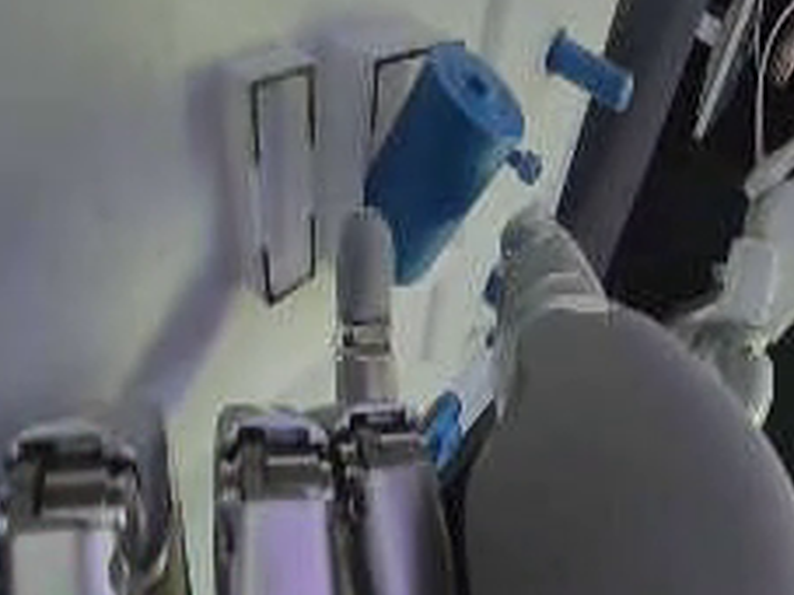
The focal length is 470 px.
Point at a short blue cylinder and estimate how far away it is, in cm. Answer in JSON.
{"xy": [456, 131], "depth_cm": 11.7}
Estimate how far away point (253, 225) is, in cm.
11.7
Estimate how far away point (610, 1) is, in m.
0.260
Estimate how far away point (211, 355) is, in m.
0.138
